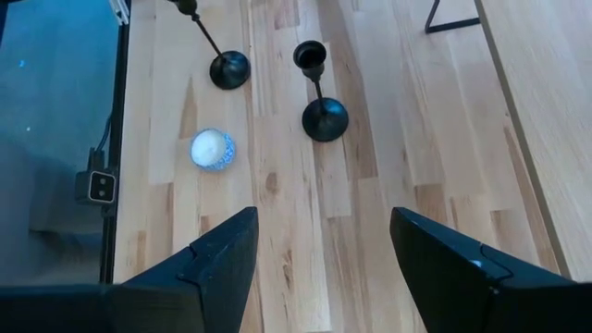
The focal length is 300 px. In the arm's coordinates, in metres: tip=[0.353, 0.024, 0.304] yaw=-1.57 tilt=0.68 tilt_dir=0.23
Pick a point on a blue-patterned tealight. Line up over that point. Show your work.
Blue-patterned tealight: at (213, 143)
Spot straight below the gripper: (352, 248)
Gap right in the image ≈ -0.193 m
Gap up in the image ≈ 0.148 m
Image right, in the arm's axes = (cos(yaw), sin(yaw)) = (cos(-1.57), sin(-1.57)) = (0.001, -1.000)
Image up, in the arm's axes = (-sin(yaw), cos(yaw)) = (1.000, 0.001)
Move = gap right × image right + gap up × image up = -0.193 × (0.001, -1.000) + 0.148 × (1.000, 0.001) = (0.148, 0.193) m
Goal = tip + move = (0.353, 0.024) + (0.148, 0.193) = (0.501, 0.217) m
Distance to move = √(0.148² + 0.193²) = 0.243 m
Lined up before the move (within 0.02 m)? 0.243 ≥ 0.02, so no
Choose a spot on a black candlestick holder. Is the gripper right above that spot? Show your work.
Black candlestick holder: at (326, 118)
Spot straight below the gripper: (352, 248)
Gap right in the image ≈ -0.028 m
Gap up in the image ≈ 0.181 m
Image right, in the arm's axes = (cos(yaw), sin(yaw)) = (cos(-1.57), sin(-1.57)) = (0.001, -1.000)
Image up, in the arm's axes = (-sin(yaw), cos(yaw)) = (1.000, 0.001)
Move = gap right × image right + gap up × image up = -0.028 × (0.001, -1.000) + 0.181 × (1.000, 0.001) = (0.181, 0.028) m
Goal = tip + move = (0.353, 0.024) + (0.181, 0.028) = (0.534, 0.052) m
Distance to move = √(0.181² + 0.028²) = 0.183 m
Lined up (within 0.02 m)? 0.183 ≥ 0.02, so no
